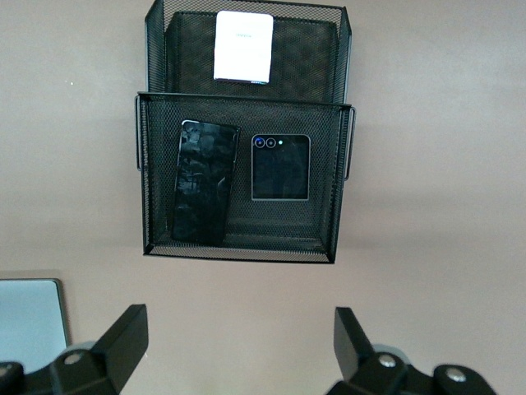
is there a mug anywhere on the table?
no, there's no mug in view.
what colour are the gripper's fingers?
black
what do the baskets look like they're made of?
metal wire mesh
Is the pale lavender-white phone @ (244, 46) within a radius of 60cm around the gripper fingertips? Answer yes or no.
yes
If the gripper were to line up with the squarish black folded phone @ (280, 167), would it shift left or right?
The answer is right.
